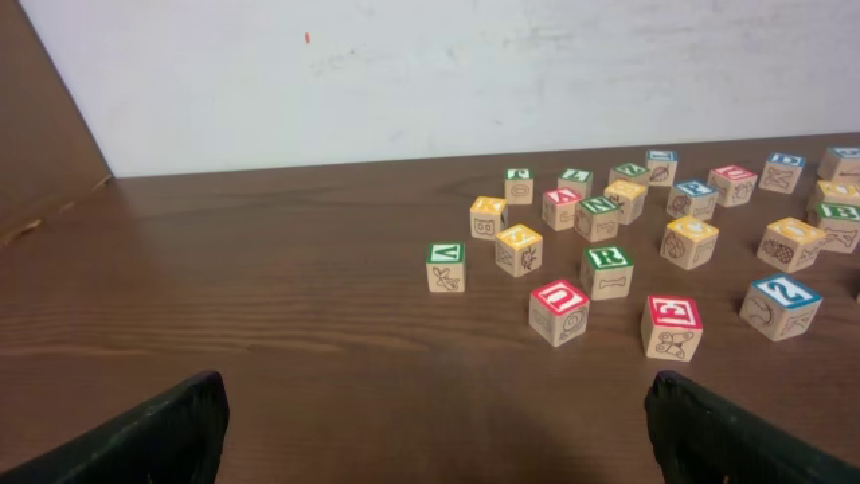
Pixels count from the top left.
Which side of the image centre has room free of the yellow-faced cube at (x=793, y=239), left or right?
Left.

To crop the yellow block at (x=688, y=226) out of the photo while keeping the blue-edged cube at (x=781, y=303), which edge should you trim from: top or bottom?
Top.

Which side edge of the image, right or left, would the yellow-faced cube at (x=793, y=239) reach if pushed sideways along the longest route out?
Left.

